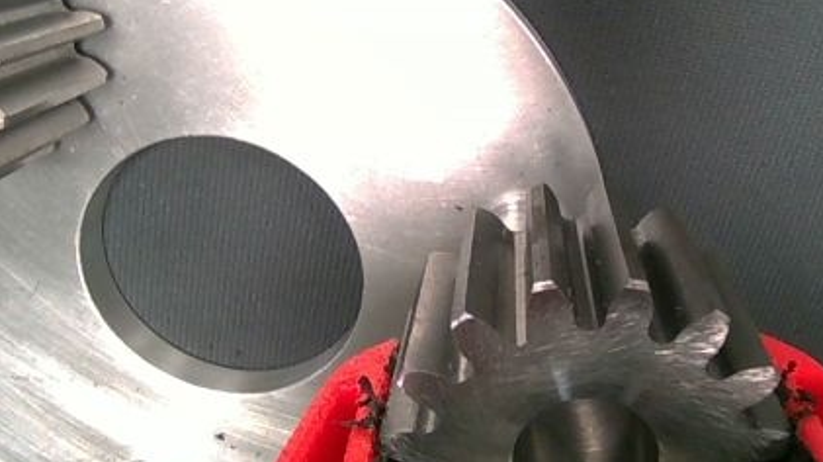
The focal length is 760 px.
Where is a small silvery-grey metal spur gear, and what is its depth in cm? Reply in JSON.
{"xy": [587, 425], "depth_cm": 7.9}
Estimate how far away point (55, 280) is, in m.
0.133
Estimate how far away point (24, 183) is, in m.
0.126
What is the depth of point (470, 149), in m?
0.122
